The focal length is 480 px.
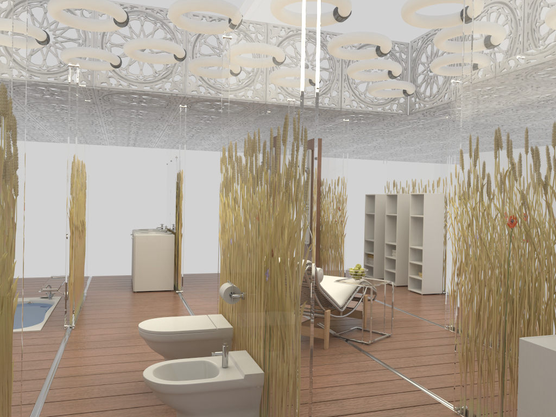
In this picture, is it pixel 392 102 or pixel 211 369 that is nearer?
pixel 211 369

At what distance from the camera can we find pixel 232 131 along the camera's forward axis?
3.43 metres

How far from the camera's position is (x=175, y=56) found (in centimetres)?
578

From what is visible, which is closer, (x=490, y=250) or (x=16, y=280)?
(x=16, y=280)

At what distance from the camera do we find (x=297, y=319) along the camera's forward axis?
2131 millimetres

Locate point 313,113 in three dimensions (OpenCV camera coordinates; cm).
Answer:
(16, -42, 216)

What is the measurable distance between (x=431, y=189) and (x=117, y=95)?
488 cm

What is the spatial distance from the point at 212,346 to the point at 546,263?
2094mm

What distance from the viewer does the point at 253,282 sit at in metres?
2.80

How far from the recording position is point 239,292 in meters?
3.04

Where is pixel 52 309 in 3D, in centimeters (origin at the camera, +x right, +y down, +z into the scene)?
(-259, 116, 554)

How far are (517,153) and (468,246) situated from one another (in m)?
0.64

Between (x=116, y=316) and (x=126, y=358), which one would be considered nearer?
(x=126, y=358)

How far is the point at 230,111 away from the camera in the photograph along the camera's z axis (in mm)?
3495

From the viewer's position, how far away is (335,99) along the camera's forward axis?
25.2ft

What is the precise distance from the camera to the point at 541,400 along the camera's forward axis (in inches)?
76.6

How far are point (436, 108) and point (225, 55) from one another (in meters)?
4.72

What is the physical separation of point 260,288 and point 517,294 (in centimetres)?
136

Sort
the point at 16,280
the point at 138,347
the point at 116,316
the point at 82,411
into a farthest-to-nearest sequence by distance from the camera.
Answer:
the point at 116,316, the point at 138,347, the point at 82,411, the point at 16,280

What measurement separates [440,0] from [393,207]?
4323 millimetres

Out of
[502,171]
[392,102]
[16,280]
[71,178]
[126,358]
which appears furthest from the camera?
[392,102]

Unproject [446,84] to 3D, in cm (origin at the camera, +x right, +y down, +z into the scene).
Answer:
(250, -184, 716)

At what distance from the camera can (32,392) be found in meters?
3.18
